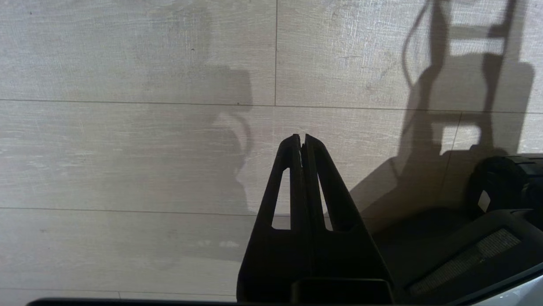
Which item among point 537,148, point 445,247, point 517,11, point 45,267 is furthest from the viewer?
point 45,267

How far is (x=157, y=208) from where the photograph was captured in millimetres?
505

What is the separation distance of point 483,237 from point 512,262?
0.04 meters

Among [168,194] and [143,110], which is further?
[168,194]

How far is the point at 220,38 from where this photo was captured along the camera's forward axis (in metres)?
0.40

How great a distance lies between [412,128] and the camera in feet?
1.43

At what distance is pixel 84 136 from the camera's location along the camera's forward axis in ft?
1.51

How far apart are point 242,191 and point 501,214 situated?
1.138 feet

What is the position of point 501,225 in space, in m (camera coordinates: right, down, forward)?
(0.229, 0.072, 0.278)

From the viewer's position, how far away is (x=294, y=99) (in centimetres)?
42.5

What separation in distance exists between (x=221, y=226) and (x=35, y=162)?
328mm

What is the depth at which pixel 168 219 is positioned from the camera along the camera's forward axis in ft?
1.68

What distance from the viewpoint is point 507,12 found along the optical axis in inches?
14.58

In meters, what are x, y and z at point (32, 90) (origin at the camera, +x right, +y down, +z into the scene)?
(-0.360, -0.095, 0.437)

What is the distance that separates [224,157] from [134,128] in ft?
0.48

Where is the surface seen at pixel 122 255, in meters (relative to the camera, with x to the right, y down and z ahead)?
(-0.286, 0.197, 0.550)

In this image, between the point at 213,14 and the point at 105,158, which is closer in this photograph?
the point at 213,14

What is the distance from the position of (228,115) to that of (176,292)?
15.36 inches

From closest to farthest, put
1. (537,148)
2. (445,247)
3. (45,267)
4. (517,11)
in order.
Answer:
(445,247) → (517,11) → (537,148) → (45,267)

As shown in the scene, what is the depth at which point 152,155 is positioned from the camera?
46.7 centimetres

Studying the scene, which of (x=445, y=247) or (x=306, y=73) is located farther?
(x=306, y=73)

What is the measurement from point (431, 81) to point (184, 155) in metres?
0.39

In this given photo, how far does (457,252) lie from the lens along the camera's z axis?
0.957ft
